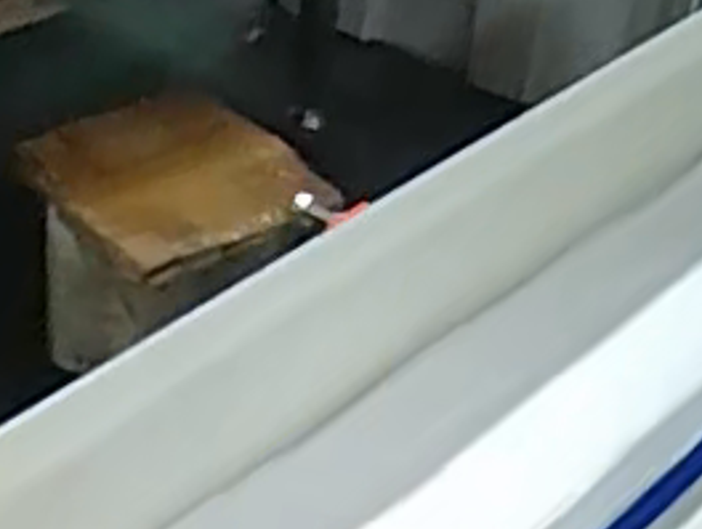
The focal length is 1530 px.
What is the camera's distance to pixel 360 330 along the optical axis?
564mm

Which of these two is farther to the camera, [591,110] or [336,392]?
[591,110]

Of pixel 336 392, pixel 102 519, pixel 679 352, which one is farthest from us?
pixel 679 352

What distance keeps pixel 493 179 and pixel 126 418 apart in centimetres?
19.1

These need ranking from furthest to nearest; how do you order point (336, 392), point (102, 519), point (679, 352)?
point (679, 352) > point (336, 392) > point (102, 519)

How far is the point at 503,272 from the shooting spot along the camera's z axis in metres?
0.627

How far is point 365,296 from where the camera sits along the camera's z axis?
55.7 centimetres

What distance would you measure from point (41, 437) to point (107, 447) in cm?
3.0

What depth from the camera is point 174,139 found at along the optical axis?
5.389ft

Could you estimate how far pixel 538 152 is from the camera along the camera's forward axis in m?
0.619

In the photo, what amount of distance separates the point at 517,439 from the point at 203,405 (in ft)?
0.417

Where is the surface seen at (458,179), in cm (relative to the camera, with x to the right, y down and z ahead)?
(4.1, -3.2, 58.1)

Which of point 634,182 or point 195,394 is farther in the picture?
point 634,182

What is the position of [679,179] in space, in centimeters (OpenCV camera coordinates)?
(15.2, -4.0, 71.7)

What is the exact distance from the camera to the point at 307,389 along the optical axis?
1.810ft

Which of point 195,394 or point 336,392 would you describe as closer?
point 195,394

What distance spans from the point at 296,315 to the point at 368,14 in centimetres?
176.0

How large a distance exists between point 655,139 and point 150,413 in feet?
0.994

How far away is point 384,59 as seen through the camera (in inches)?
89.03

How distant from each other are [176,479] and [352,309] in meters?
0.090

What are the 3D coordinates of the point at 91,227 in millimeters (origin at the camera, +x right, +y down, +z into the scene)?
(-262, -37, 1542)

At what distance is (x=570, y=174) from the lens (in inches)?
25.33

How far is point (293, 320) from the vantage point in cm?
52.8
